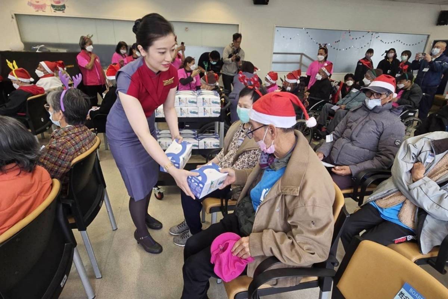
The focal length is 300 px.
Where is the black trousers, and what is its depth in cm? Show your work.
Location: (372, 227)
Edge pixels: (345, 225), (414, 234)
Size in pixels = √((414 - 345)² + (234 - 225)²) = 70 px
Actual size ≈ 41.2 cm
Distance = focal length × actual size / size in pixels = 300 × 41.2 / 70 = 176.6 cm
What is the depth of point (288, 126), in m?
1.283
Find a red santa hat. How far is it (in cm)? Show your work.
Location: (278, 110)
Edge pixels: (251, 107), (315, 119)
Size in pixels = √((315 - 251)² + (119 - 107)²) = 65 px
Actual size ≈ 28.2 cm
Distance = focal length × actual size / size in pixels = 300 × 28.2 / 65 = 130.2 cm
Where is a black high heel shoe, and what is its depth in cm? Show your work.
Location: (148, 243)
Edge pixels: (134, 234), (161, 252)
Size in pixels = √((161 - 134)² + (252 - 234)²) = 32 px
Actual size ≈ 21.9 cm
Distance = focal length × actual size / size in pixels = 300 × 21.9 / 32 = 205.3 cm
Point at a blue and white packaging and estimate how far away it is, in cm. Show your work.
Location: (206, 180)
Edge pixels: (191, 190), (220, 169)
Size in pixels = √((220 - 191)² + (190 - 169)²) = 36 px
Actual size ≈ 17.6 cm
Distance = focal length × actual size / size in pixels = 300 × 17.6 / 36 = 146.7 cm
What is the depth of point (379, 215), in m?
1.728
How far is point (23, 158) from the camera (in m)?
1.243
